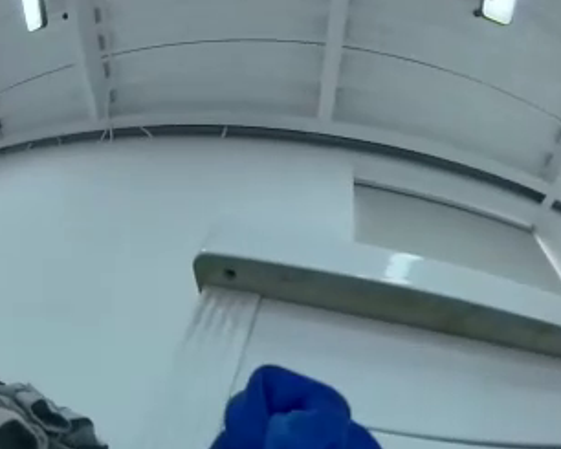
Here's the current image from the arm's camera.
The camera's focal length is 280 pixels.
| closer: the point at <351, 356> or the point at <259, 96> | the point at <351, 356> |
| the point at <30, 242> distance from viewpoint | 1122 millimetres |
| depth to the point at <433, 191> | 1958 millimetres |
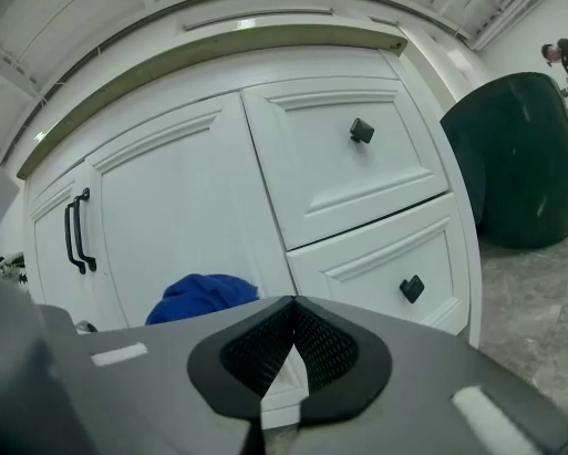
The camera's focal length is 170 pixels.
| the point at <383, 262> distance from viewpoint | 185 millimetres |
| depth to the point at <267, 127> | 182 millimetres |
